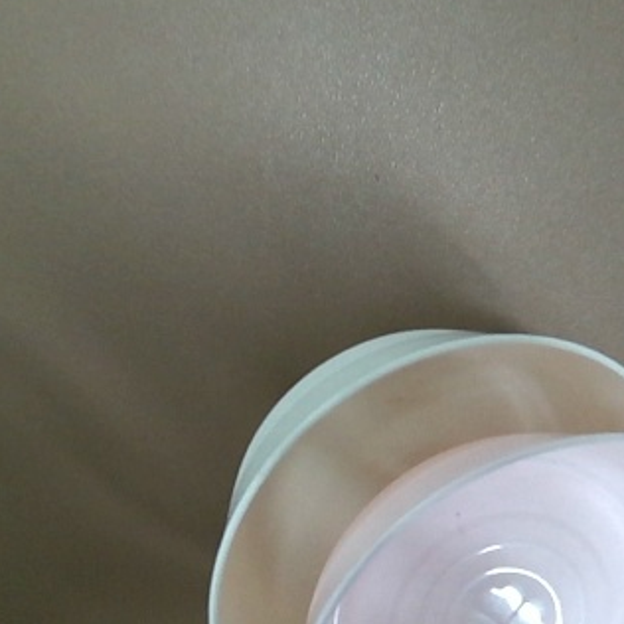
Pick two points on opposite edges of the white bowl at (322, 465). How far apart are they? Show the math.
Actual size ≈ 11.6 cm
Edges: (212, 582), (581, 346)
Apparent size = √((581 - 212)² + (582 - 346)²) = 438 px
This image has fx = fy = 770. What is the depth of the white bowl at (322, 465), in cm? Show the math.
Depth = focal length · actual size / apparent size = 770 · 11.6 / 438 = 20.4 cm
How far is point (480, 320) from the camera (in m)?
0.225
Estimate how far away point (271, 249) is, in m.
0.220
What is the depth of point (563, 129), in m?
0.210
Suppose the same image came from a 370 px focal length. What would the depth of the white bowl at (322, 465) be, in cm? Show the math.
Depth = focal length · actual size / apparent size = 370 · 11.6 / 438 = 9.8 cm
